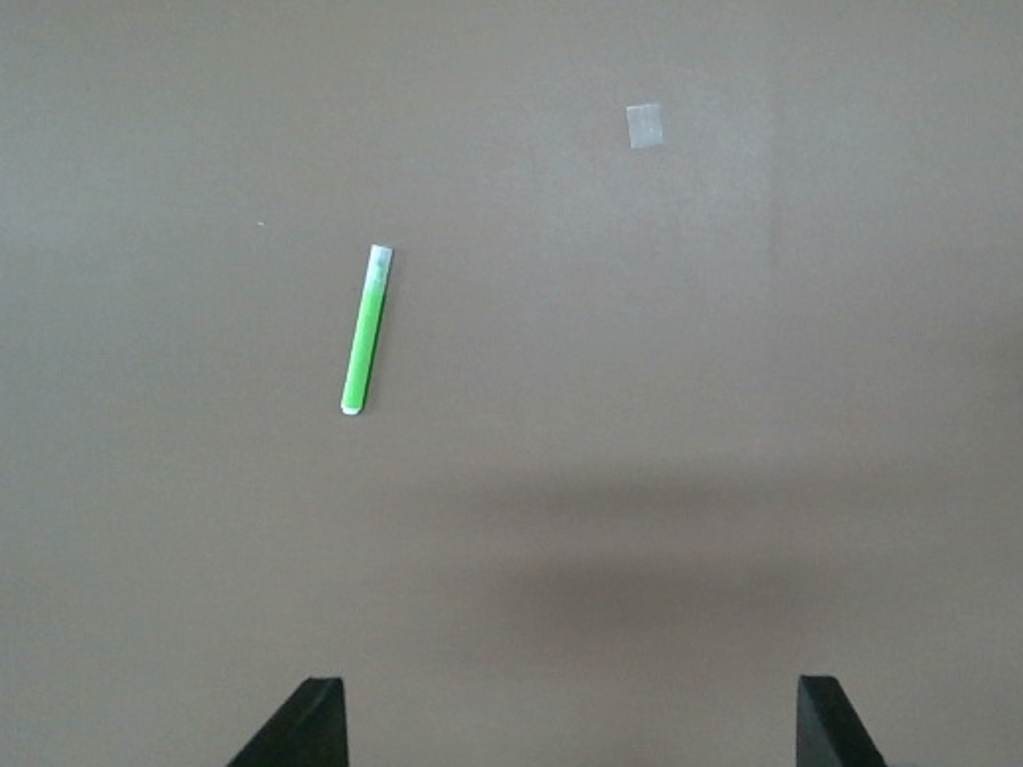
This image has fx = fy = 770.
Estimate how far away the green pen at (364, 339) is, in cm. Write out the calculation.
Actual size ≈ 13.1 cm
Endpoints: (350, 415), (382, 247)
Apparent size = sqrt((382 - 350)^2 + (415 - 247)^2) = 171 px
Distance from the camera = focal length * actual size / apparent size = 770 * 13.1 / 171 = 59.0 cm
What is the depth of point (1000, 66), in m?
0.520
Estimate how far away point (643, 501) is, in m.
0.582
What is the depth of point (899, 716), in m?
0.587
